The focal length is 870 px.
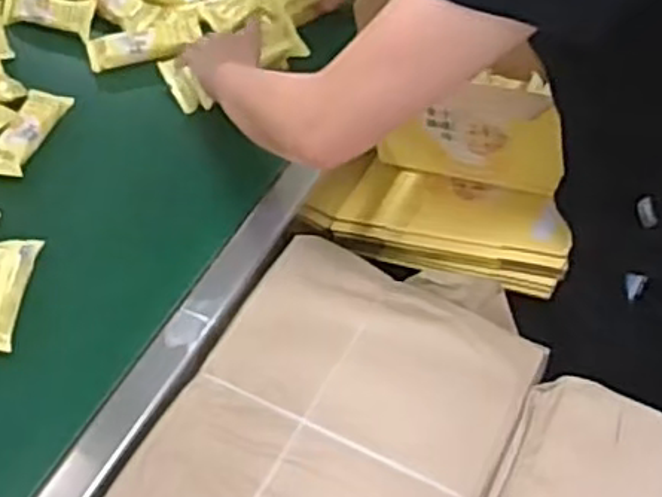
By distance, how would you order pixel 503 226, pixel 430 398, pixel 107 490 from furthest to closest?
pixel 503 226, pixel 430 398, pixel 107 490

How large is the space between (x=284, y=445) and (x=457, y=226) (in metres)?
0.331

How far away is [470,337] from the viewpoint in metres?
0.791

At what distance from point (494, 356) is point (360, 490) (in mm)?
175

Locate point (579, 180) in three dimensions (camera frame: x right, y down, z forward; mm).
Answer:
(227, -60, 830)

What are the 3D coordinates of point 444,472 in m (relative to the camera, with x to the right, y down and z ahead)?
(0.092, 0.185, 0.715)

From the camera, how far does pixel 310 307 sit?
79.2 cm

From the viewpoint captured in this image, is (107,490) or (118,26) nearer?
(107,490)

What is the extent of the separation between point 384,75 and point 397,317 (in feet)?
0.771

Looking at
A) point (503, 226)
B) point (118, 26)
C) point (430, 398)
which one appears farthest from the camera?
point (118, 26)

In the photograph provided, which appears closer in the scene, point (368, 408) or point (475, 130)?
point (368, 408)

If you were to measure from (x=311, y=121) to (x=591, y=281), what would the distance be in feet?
1.063

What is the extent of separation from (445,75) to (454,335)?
0.248 meters

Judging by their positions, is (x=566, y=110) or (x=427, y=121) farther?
(x=427, y=121)

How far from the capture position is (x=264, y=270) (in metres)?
0.821

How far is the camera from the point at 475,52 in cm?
63.3

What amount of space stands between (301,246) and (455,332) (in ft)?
0.551

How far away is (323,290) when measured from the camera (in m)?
0.803

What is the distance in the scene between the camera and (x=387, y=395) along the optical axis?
29.49 inches

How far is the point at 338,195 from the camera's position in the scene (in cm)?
98.6

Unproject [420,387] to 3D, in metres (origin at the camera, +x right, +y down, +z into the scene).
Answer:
(0.076, 0.121, 0.753)

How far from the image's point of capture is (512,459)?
28.14 inches

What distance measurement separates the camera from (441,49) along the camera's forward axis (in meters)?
0.636
